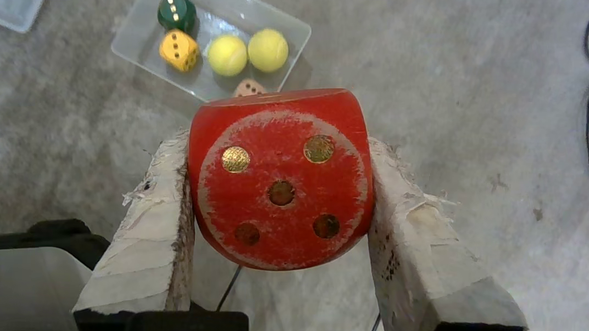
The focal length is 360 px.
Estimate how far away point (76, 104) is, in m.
0.63
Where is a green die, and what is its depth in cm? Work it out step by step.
Pixel: (176, 7)
Edges: (158, 9), (196, 16)
Apparent size = √((196 - 158)² + (16 - 9)²) = 39 px
Actual size ≈ 6.1 cm
Depth = focal length · actual size / apparent size = 360 · 6.1 / 39 = 56.3 cm
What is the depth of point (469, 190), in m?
0.59
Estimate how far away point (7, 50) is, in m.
0.64
